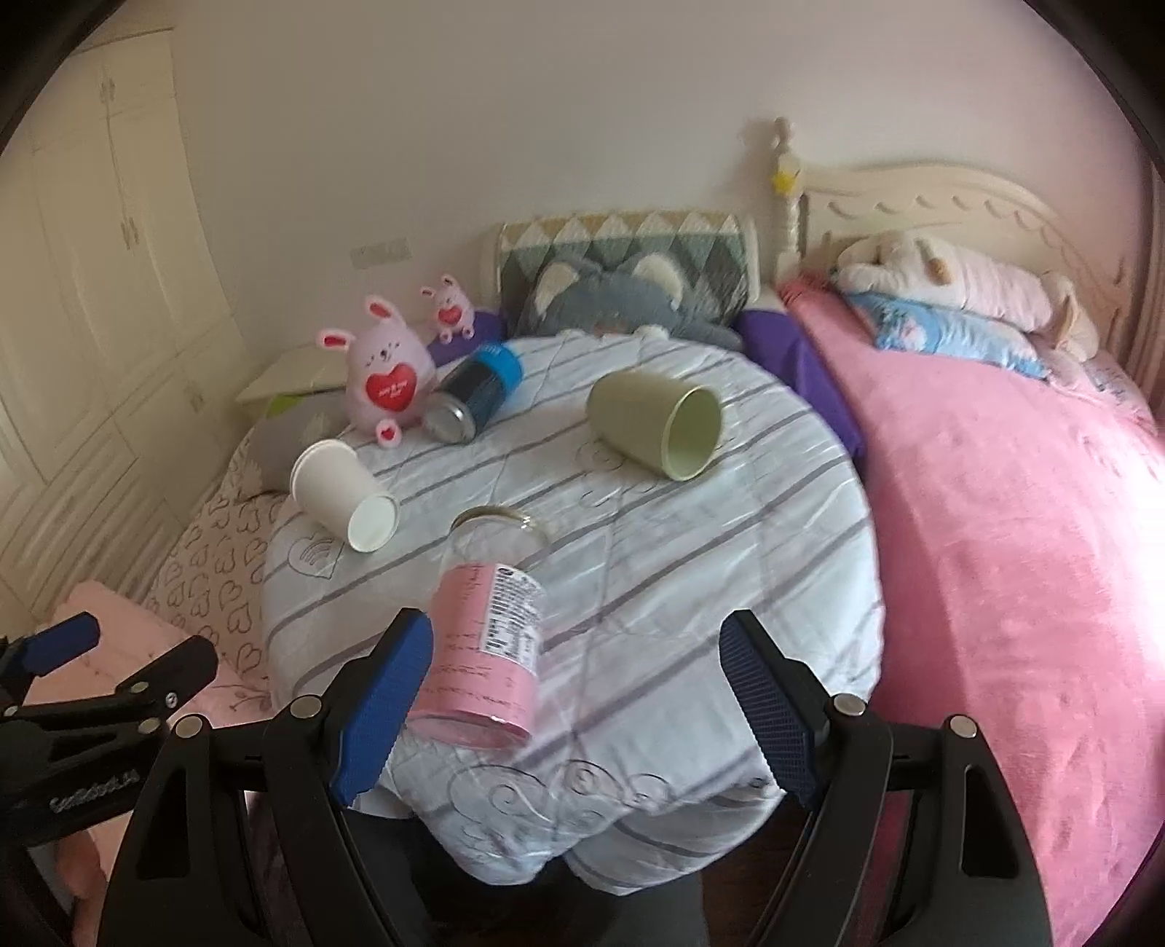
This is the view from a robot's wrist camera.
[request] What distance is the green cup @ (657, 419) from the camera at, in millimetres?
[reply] It's roughly 327 millimetres from the lens.
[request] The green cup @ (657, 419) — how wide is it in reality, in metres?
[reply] I'd put it at 0.071 metres.
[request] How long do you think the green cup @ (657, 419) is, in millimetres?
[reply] It comes to about 118 millimetres.
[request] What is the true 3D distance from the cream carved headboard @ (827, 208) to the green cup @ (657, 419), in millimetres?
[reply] About 1164 millimetres.
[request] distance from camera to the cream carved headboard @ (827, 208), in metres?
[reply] The depth is 0.918 metres.
